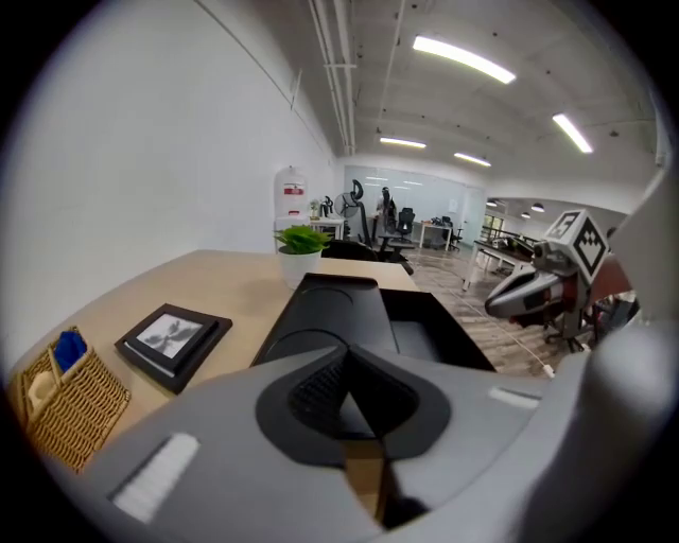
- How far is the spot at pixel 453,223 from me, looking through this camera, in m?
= 4.32
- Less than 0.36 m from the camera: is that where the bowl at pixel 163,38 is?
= Bowl not found.
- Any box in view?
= Yep.
